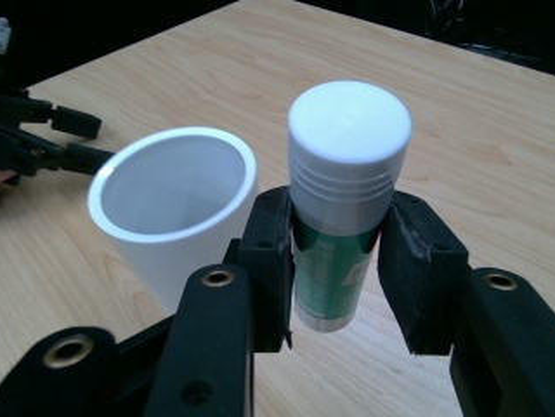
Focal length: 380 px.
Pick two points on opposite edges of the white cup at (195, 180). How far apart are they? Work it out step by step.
Physical size ≈ 8.6 cm
Edge pixels: (121, 255), (238, 139)
Size in pixels = √((238 − 121)² + (255 − 139)²) = 165 px
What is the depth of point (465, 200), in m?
0.301
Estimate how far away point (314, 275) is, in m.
0.104
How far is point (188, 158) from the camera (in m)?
0.231
